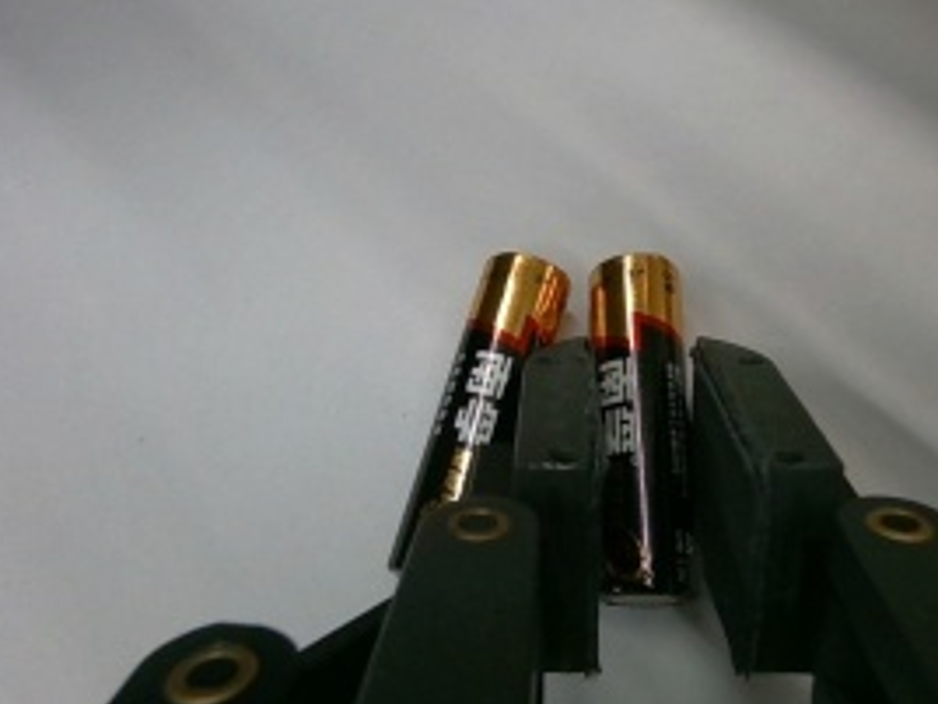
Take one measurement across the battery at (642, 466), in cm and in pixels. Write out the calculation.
True span ≈ 4.3 cm
Edge pixels: (633, 253), (649, 603)
Apparent span = √((649 - 633)² + (603 - 253)²) = 350 px
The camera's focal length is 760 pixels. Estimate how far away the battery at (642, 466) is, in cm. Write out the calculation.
Depth = focal length × true span / apparent span = 760 × 4.3 / 350 = 9.3 cm
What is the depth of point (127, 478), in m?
0.120
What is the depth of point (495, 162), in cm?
14.0
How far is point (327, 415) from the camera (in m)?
0.121
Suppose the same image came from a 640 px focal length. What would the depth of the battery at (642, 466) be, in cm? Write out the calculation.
Depth = focal length × true span / apparent span = 640 × 4.3 / 350 = 7.9 cm
